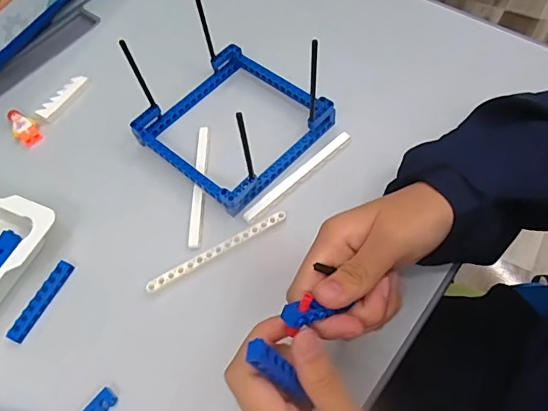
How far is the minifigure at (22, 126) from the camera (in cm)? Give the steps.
Endpoints: (7, 112), (38, 142)
Physical span ≈ 4.1 cm
Span in pixels = sqrt((38 - 7)^2 + (142 - 112)^2) = 43 px
Focal length ≈ 470 px
Depth = focal length * physical span / span in pixels = 470 * 4.1 / 43 = 44.8 cm
